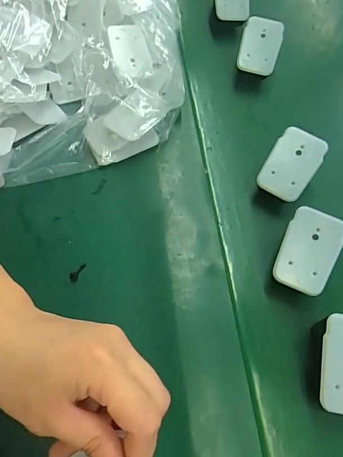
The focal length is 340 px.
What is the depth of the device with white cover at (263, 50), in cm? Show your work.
Opposite edges: (267, 18), (253, 73)
Actual size ≈ 6.5 cm
Size in pixels = √((267 - 253)² + (73 - 18)²) = 57 px
Distance = focal length × actual size / size in pixels = 340 × 6.5 / 57 = 38.8 cm
